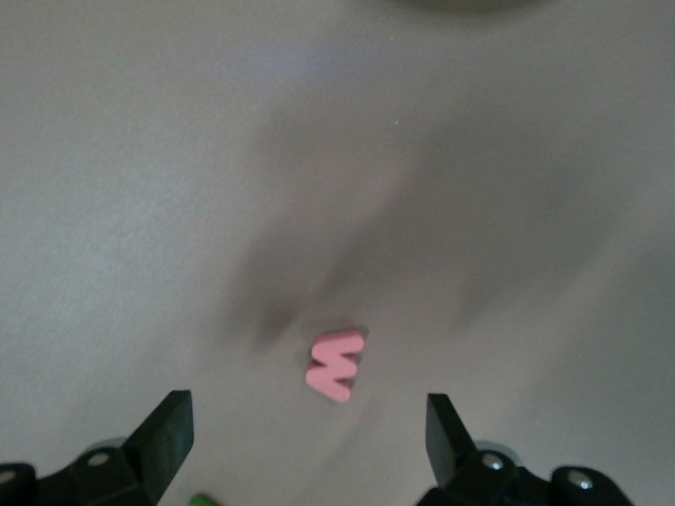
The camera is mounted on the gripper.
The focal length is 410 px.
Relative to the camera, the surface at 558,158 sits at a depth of 0.195 m.
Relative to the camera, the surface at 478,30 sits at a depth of 0.178 m.
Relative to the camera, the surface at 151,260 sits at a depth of 0.186 m.
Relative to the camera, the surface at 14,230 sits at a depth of 0.177 m.
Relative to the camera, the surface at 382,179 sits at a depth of 0.188 m.
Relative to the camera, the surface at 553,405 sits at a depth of 0.227 m.
